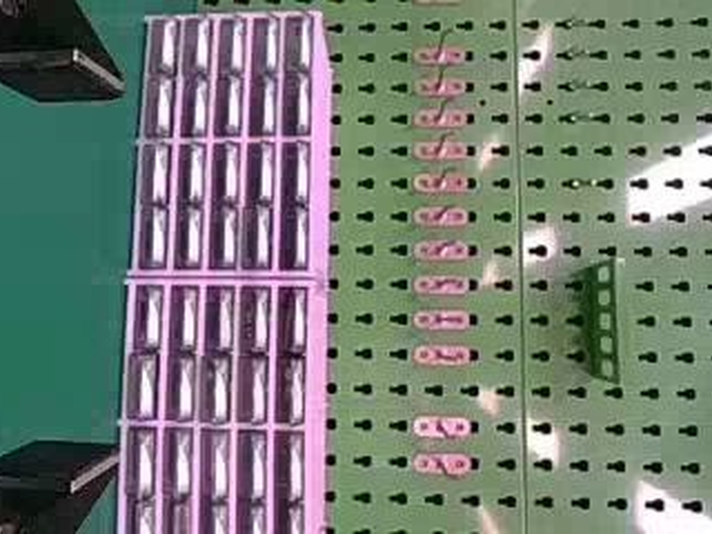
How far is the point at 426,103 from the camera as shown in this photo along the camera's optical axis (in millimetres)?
714

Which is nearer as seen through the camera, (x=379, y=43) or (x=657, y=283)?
(x=657, y=283)

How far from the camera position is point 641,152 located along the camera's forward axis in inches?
26.66

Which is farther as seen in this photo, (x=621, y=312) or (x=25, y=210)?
(x=621, y=312)

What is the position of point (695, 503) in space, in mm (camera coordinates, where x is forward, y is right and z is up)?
(639, 456, -319)

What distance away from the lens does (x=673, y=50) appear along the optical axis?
0.66 metres

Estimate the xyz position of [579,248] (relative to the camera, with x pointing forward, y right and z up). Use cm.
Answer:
(68.6, 31.9, 2.7)

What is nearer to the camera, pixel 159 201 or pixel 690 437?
pixel 159 201

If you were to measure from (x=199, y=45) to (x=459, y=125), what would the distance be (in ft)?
1.22

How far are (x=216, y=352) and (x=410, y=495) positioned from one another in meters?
0.34

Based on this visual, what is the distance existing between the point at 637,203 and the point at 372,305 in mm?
409

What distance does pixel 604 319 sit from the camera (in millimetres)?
635

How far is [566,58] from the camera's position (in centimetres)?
68.5

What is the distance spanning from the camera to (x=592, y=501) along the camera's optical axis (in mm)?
639

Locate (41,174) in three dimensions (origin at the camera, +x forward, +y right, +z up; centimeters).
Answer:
(41.7, -27.7, 8.1)

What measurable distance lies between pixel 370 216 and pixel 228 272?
0.26 meters

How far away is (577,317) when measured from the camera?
676 millimetres

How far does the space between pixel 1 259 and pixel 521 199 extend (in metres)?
0.62

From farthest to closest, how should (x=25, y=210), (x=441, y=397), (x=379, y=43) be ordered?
1. (x=379, y=43)
2. (x=441, y=397)
3. (x=25, y=210)

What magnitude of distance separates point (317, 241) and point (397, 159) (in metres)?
0.21

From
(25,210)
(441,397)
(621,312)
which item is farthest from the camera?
(441,397)

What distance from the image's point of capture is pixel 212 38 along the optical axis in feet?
1.92

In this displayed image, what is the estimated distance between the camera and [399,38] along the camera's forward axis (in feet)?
2.42
